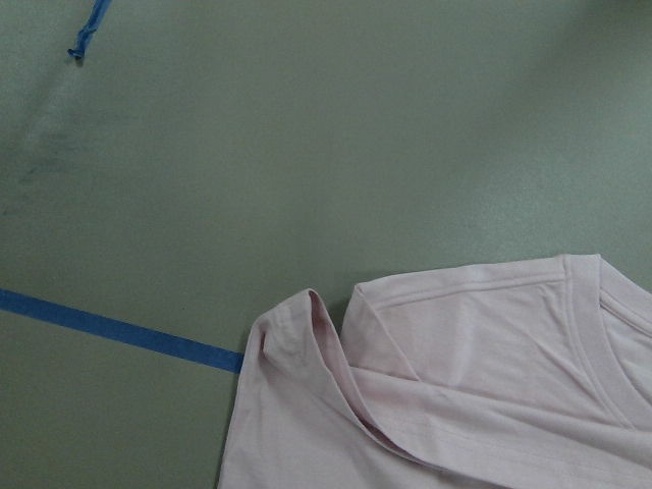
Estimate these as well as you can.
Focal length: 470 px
Q: Distance between the folded shoulder @ (307, 337) and the spot at pixel (97, 316) please
A) 4 inches
B) 3 inches
A: A
Q: Could you estimate how far the folded shoulder @ (307, 337) is from the camera?
A) 4 inches
B) 10 inches
C) 3 inches
D) 7 inches
A: B
Q: As seen in the photo, which lies farther from the camera: the spot at pixel (361, 192) or the spot at pixel (288, 389)?
A) the spot at pixel (288, 389)
B) the spot at pixel (361, 192)
A: B
Q: Can you tell me which is farther away, the spot at pixel (348, 141) or the spot at pixel (28, 422)?
A) the spot at pixel (348, 141)
B) the spot at pixel (28, 422)
A: A
Q: Can you tell how far the spot at pixel (169, 310) is from the camera?
A) 6 inches
B) 10 inches
C) 4 inches
D) 16 inches
A: B
Q: Say how far the spot at pixel (169, 310) is from the spot at pixel (348, 141).
A) 2 inches
B) 9 inches
C) 4 inches
D) 6 inches
A: D
Q: Is the spot at pixel (352, 465) out past 20 inches from the camera?
A) Yes
B) No
A: B
